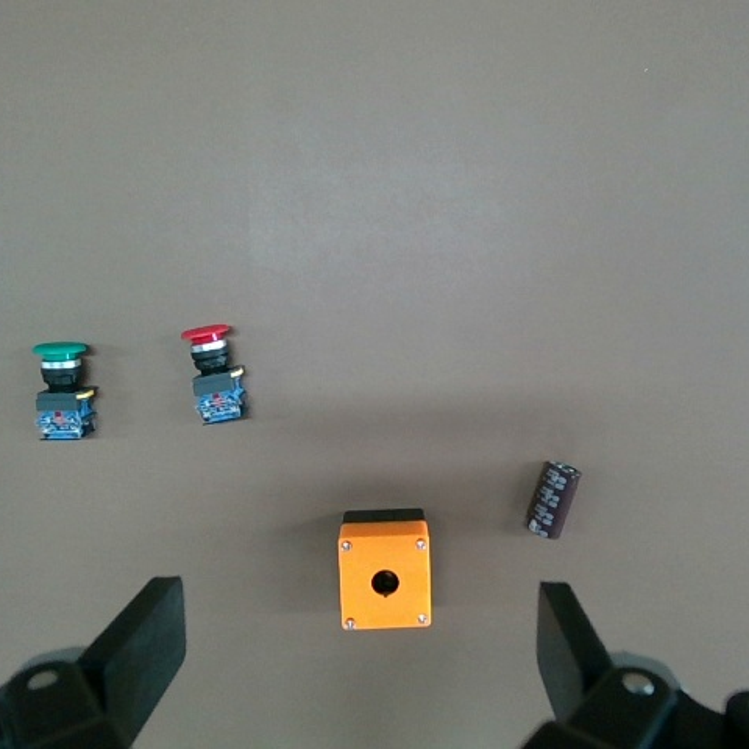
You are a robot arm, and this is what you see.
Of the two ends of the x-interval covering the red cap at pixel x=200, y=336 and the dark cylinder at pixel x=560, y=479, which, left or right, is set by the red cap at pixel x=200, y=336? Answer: Left.
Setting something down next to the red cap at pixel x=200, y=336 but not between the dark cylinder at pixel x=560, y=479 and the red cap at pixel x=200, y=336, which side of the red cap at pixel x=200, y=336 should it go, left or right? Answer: Left.
